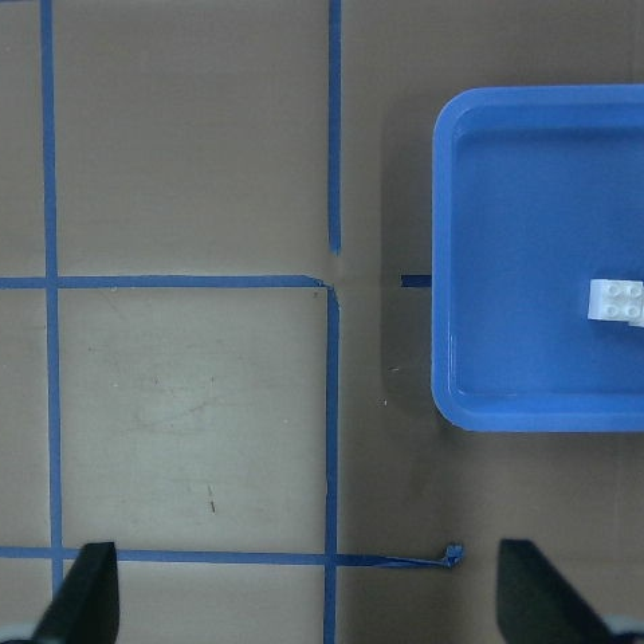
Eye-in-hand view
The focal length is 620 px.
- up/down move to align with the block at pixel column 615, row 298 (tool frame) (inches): up 1.6
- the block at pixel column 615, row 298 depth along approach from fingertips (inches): 13.3
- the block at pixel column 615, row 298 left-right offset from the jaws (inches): right 10.4
